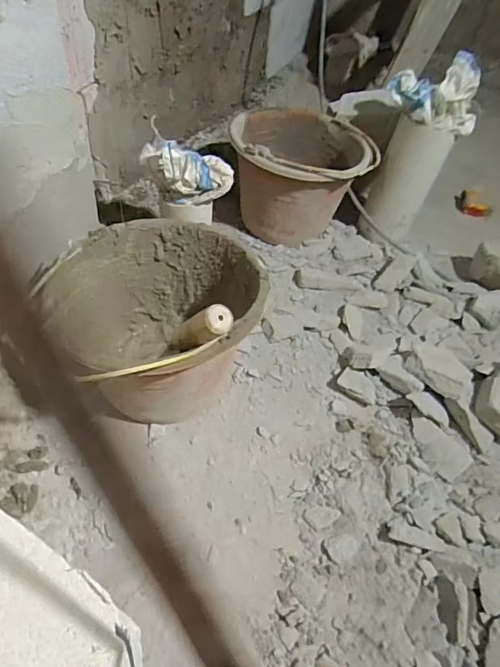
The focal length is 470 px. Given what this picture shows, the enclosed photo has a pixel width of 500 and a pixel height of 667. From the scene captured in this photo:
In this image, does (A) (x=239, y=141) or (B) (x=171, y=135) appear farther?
(B) (x=171, y=135)

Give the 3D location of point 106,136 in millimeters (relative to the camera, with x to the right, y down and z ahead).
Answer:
(-269, -370, 882)

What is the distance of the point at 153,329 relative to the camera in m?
0.78

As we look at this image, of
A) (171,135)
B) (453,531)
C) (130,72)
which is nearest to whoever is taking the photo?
(453,531)

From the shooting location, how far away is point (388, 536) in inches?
22.94

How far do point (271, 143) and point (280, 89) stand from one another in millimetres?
639

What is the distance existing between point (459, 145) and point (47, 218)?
1522 millimetres

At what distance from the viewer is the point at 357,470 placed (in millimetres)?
651

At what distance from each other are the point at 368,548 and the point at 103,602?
1.251 feet

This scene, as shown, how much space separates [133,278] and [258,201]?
1.149ft

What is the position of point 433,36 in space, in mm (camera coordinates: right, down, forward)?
(467, -759, 1199)

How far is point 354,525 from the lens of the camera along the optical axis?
59.9 cm

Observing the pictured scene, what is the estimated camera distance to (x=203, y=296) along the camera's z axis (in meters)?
0.75

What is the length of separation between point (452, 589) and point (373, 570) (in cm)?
8.7

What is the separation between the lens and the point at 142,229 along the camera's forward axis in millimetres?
686

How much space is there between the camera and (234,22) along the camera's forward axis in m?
1.24

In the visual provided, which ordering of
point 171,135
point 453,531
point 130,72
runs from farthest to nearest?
point 171,135 → point 130,72 → point 453,531

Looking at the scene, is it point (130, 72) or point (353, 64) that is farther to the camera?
point (353, 64)

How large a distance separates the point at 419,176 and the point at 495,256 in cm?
22.1

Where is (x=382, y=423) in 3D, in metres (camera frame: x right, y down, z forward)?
(0.201, 0.138, 0.715)

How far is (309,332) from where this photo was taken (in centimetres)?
83.0

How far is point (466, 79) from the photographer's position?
2.819 feet

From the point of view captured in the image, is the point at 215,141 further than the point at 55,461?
Yes
